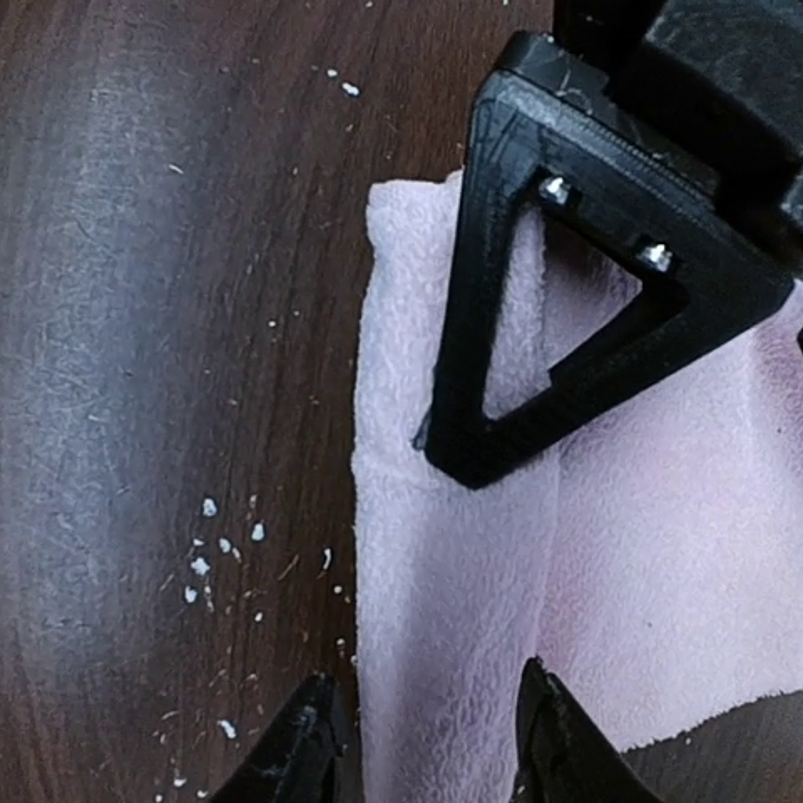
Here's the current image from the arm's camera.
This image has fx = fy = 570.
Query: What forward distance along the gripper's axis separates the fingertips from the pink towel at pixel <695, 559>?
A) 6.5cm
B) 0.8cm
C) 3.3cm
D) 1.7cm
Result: A)
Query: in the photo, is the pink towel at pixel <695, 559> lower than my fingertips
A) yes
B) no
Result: B)
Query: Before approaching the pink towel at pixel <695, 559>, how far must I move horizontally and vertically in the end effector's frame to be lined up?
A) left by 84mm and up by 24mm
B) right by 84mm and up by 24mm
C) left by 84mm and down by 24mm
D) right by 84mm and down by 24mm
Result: D)
